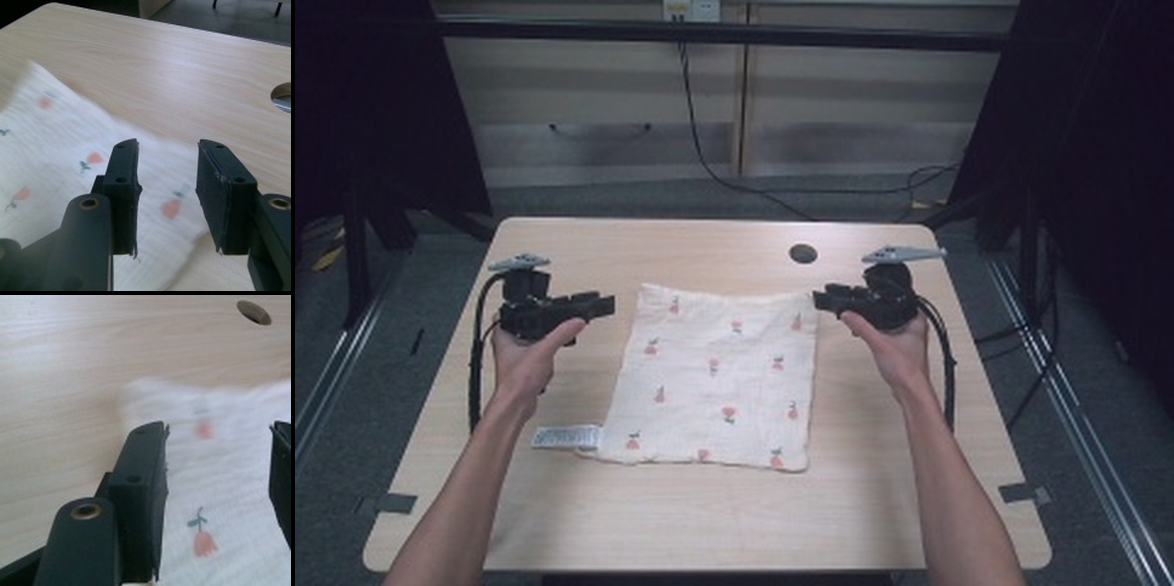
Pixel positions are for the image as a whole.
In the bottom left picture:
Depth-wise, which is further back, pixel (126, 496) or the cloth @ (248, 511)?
The cloth @ (248, 511) sits farther back.
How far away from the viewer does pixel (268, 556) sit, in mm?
It's 228 mm away.
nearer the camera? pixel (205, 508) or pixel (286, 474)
Going with pixel (286, 474).
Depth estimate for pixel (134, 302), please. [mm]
362 mm or so.
